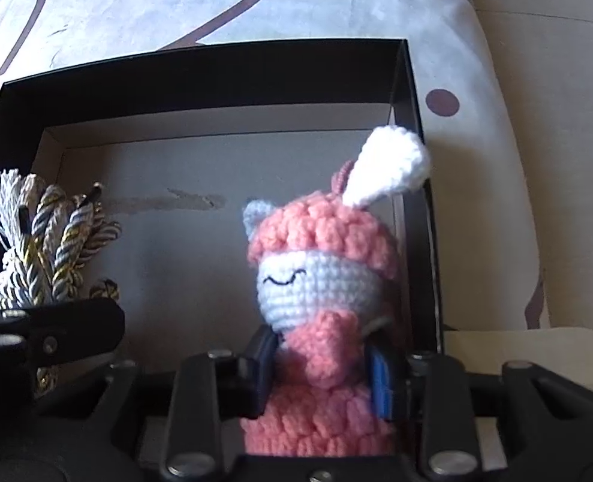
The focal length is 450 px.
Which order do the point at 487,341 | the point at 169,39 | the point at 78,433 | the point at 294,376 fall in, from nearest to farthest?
1. the point at 78,433
2. the point at 294,376
3. the point at 487,341
4. the point at 169,39

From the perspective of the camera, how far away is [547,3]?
470 millimetres

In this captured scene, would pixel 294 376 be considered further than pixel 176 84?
No

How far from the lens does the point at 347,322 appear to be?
0.392ft

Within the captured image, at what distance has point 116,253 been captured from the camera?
0.22m

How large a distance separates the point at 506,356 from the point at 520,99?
0.35 meters

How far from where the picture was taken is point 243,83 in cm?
19.5

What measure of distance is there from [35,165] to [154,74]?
0.292 ft

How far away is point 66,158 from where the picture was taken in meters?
0.24

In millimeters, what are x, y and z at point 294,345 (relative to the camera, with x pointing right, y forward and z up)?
(-1, 122, -29)

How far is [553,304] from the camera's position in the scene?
354mm

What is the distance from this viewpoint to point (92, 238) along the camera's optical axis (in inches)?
6.05

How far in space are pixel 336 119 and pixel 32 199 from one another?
0.480 ft

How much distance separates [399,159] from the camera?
0.399ft

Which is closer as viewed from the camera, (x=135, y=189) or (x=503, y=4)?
(x=135, y=189)

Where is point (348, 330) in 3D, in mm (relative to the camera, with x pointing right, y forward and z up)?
(14, 119, -24)

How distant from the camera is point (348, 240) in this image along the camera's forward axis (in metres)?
0.13

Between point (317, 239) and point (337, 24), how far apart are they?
0.19 metres

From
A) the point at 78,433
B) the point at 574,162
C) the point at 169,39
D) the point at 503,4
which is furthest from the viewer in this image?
the point at 503,4

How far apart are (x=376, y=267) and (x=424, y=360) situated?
0.132 feet

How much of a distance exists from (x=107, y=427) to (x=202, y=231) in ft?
0.52

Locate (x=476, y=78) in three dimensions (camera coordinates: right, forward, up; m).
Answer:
(0.109, 0.242, 0.098)

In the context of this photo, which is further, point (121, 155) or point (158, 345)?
point (121, 155)
